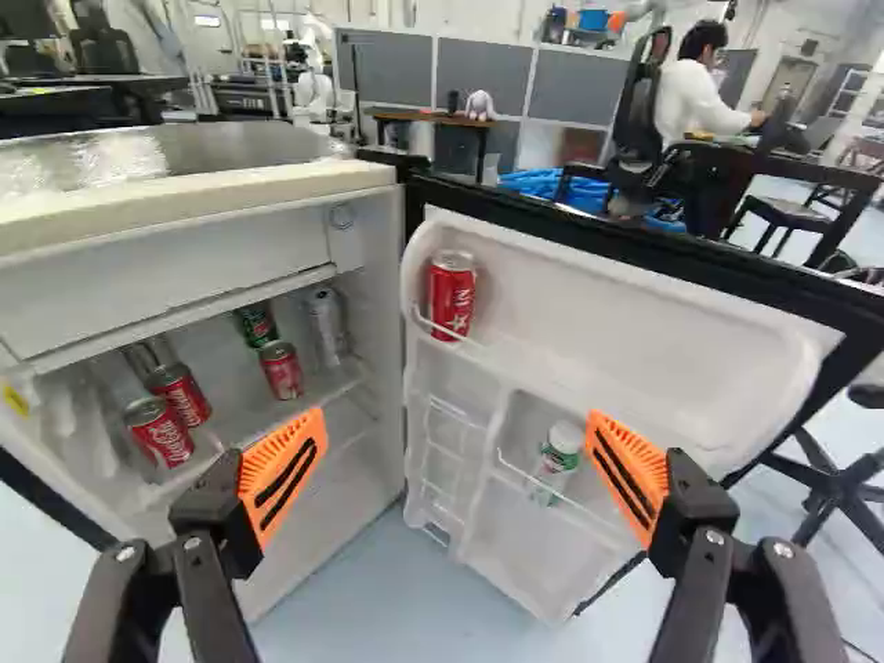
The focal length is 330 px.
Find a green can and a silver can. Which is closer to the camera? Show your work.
Green can: pixel (256, 318), depth ~ 65.8 cm
Silver can: pixel (323, 303), depth ~ 59.3 cm
Compare the depths: 59.3 < 65.8
Closer: silver can
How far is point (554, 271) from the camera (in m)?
0.345
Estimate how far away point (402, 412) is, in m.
0.686
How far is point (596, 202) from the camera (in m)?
3.036
